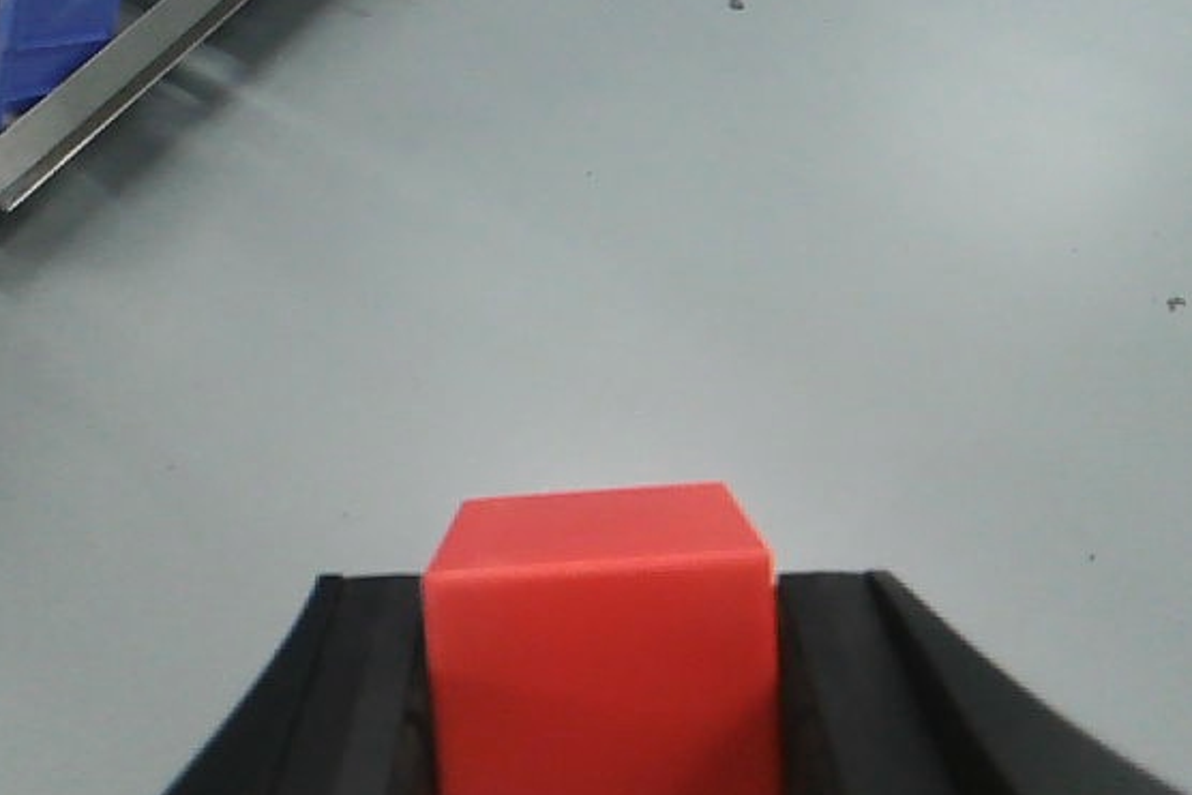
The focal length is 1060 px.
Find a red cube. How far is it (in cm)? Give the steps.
Position in the image: (603, 620)
Endpoints: (433, 704), (778, 680)
Size in pixels = √((778 − 433)² + (704 − 680)²) = 346 px
True size ≈ 3.3 cm
Depth = focal length × true size ÷ size in pixels = 1060 × 3.3 ÷ 346 = 10.1 cm
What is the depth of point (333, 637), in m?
0.10
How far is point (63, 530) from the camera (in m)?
1.21
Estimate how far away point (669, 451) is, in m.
1.22
